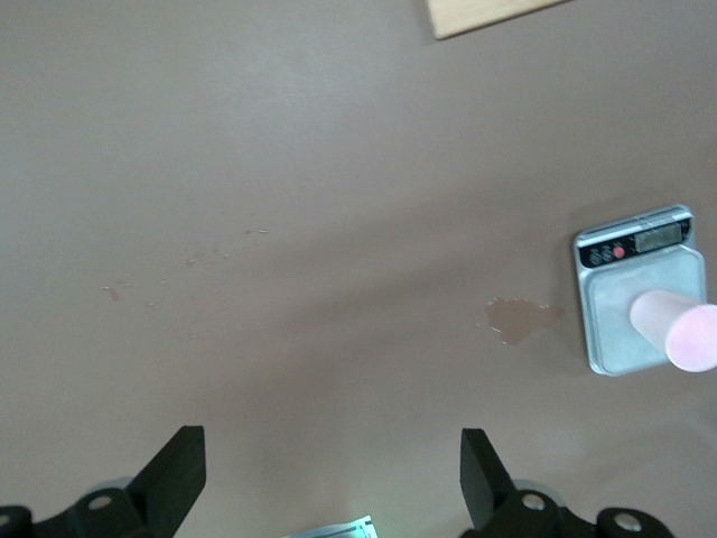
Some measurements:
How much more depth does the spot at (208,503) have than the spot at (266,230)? 10.9 centimetres
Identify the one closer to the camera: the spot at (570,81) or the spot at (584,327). the spot at (570,81)
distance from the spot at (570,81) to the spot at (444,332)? 33.1 centimetres
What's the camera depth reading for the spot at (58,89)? 46.5 centimetres
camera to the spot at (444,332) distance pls 56.9 centimetres
